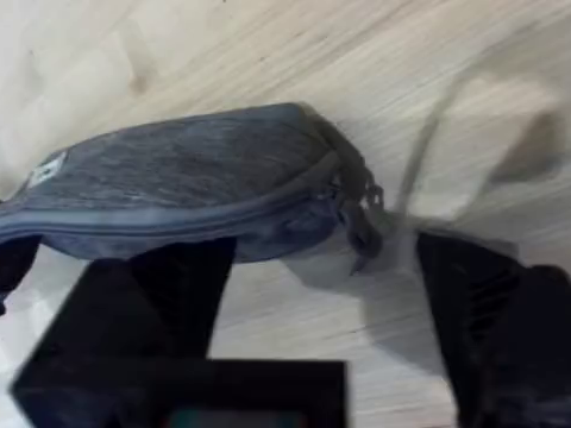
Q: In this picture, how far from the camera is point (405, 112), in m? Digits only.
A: 0.205
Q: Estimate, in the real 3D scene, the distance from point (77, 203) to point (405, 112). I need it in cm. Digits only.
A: 15.4
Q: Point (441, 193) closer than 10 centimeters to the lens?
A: No.
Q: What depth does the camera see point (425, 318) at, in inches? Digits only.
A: 8.7
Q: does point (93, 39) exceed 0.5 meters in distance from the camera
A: No.
